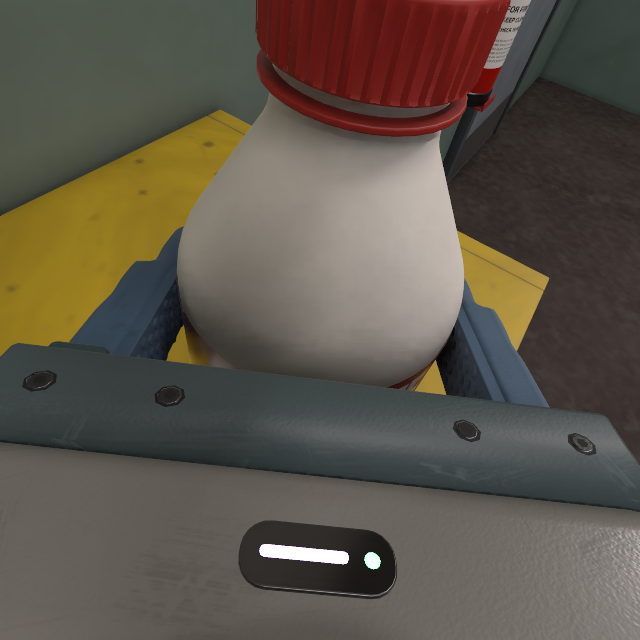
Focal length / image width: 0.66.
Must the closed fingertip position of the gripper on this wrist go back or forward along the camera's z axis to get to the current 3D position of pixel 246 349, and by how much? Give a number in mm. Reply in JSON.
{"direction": "back", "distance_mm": 60}

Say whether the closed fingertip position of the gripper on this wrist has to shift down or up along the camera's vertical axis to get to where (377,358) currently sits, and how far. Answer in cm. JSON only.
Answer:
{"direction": "down", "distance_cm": 2.9}

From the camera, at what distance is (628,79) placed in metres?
2.934

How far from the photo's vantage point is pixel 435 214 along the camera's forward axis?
3.84 inches

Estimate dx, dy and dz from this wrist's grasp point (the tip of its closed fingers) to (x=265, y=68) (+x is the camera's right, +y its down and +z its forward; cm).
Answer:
(-1.0, -2.9, -8.1)

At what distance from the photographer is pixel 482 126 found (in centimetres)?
211.7

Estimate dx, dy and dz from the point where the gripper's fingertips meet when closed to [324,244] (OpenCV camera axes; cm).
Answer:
(0.2, 0.4, -7.3)

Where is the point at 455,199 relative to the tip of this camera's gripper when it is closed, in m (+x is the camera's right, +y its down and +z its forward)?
(0.659, -0.566, 1.920)

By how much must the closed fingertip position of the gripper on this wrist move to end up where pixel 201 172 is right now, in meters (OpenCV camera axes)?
(-0.129, -0.142, 0.308)

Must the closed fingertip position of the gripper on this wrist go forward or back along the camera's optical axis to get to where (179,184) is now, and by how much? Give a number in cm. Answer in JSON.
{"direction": "forward", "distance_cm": 29.0}

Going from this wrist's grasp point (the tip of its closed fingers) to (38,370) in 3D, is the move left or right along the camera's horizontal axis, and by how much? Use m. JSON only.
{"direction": "left", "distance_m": 0.046}

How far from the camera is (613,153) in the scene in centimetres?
261.3

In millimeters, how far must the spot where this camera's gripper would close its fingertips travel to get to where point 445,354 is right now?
58

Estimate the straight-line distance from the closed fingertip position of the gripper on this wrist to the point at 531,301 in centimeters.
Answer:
33.1

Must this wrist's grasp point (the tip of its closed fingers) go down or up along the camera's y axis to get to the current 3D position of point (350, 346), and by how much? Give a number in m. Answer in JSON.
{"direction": "down", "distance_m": 0.026}

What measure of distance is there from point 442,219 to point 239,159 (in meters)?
0.049

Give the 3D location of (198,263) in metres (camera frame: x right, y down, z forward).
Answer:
(-0.030, -0.014, 0.106)

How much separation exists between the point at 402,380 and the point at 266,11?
8.6cm

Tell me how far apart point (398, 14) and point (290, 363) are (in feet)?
0.227

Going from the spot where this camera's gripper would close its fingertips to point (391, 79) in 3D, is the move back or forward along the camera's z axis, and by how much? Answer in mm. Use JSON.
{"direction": "back", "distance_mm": 94}
